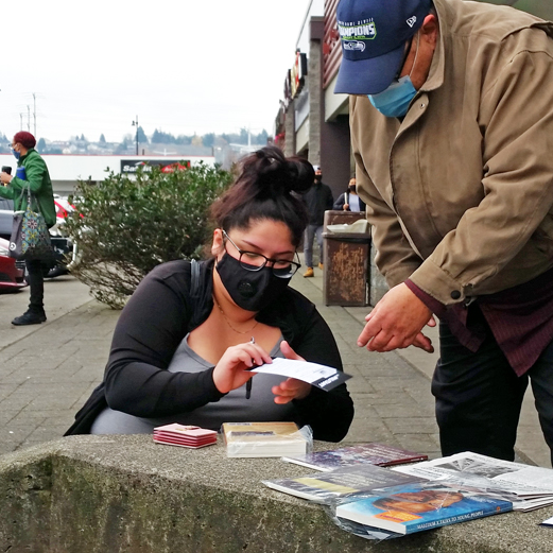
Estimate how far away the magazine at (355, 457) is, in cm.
234.6
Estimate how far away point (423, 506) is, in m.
1.81
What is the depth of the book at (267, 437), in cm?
239.5
